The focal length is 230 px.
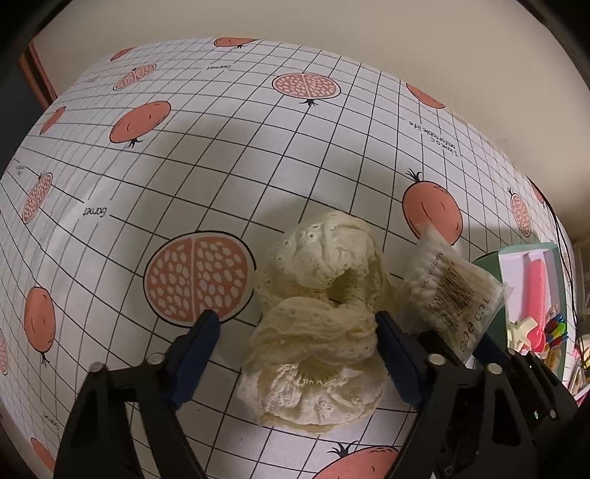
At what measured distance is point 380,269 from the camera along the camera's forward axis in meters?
0.117

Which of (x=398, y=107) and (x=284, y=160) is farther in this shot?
(x=398, y=107)

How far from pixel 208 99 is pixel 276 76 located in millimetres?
79

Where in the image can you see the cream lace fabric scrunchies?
(316, 316)

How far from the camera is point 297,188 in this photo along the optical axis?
15.0cm

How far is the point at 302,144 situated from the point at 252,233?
0.083 meters

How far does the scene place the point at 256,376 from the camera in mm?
83

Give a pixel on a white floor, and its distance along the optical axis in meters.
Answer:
(344, 147), 0.167 meters

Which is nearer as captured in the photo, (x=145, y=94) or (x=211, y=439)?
(x=211, y=439)

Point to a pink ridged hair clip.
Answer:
(538, 287)

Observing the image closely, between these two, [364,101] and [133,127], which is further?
[364,101]

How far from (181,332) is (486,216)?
28.5 centimetres

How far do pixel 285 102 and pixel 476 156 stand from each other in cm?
24.3

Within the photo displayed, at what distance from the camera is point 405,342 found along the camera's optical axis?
0.248 feet

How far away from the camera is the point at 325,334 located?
0.266 ft

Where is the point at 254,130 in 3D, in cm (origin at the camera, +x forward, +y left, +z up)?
(16.3, 3.2, 9.9)

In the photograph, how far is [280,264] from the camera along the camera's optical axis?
4.19 inches

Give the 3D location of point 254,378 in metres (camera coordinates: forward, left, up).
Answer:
(0.083, 0.016, -0.052)

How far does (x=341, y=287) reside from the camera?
0.362 ft

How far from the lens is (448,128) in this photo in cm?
20.5
